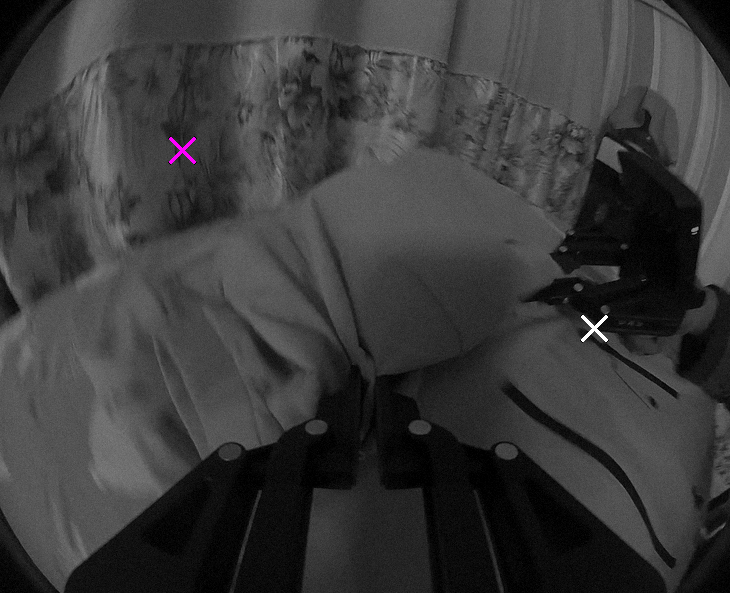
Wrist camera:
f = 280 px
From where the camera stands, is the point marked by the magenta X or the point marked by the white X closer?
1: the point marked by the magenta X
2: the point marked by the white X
2
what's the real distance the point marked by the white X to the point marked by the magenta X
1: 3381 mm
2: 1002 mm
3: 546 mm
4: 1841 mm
3
